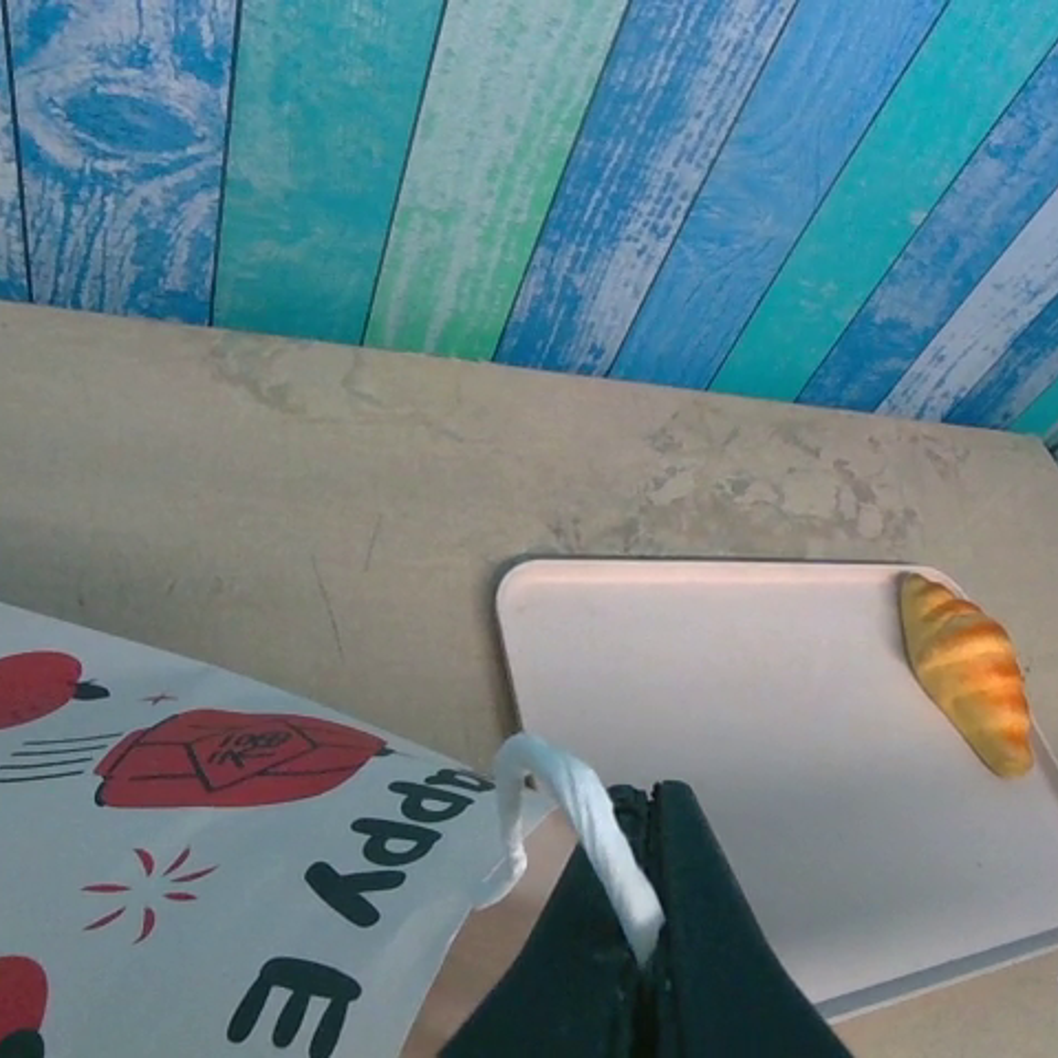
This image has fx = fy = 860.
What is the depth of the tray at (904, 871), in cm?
48.6
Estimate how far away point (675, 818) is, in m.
0.082
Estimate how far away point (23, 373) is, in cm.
45.4
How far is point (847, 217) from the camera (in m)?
0.627
